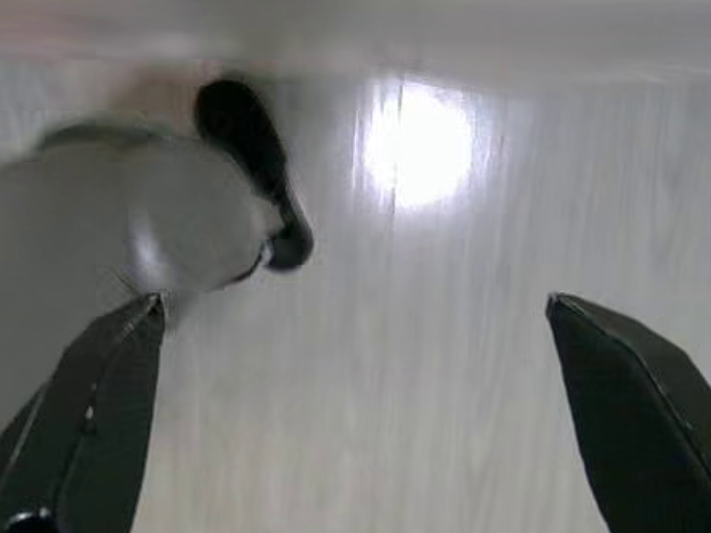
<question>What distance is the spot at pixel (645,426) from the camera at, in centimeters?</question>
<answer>8.7 centimeters</answer>
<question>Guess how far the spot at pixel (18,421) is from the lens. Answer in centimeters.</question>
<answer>7.8 centimeters</answer>
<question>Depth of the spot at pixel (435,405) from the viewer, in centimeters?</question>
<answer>66.5 centimeters</answer>
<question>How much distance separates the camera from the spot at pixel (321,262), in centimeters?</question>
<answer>62.5 centimeters</answer>
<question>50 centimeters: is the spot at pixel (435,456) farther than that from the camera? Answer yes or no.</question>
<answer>yes</answer>
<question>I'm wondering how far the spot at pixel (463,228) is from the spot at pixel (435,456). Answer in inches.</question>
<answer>9.3 inches</answer>
